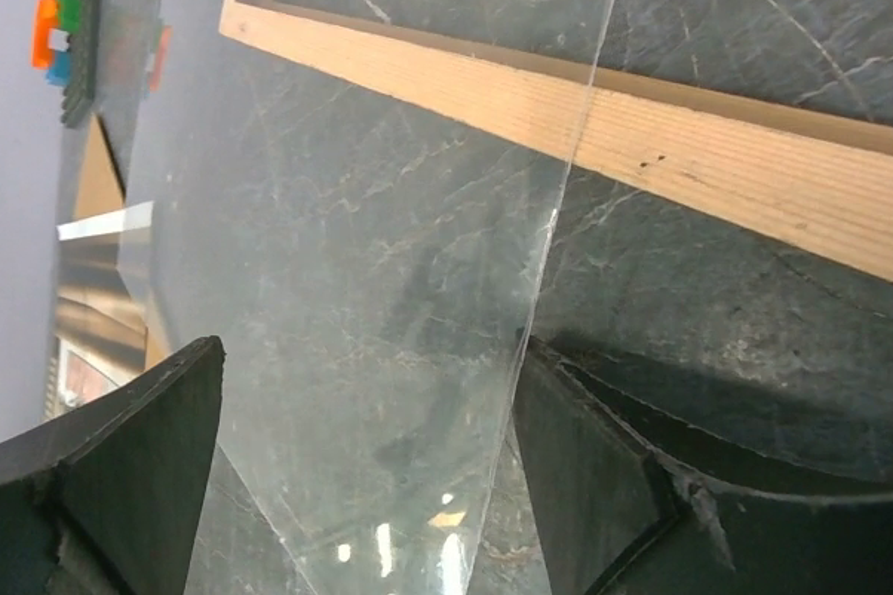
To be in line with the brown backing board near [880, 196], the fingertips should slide 0.07 m right.
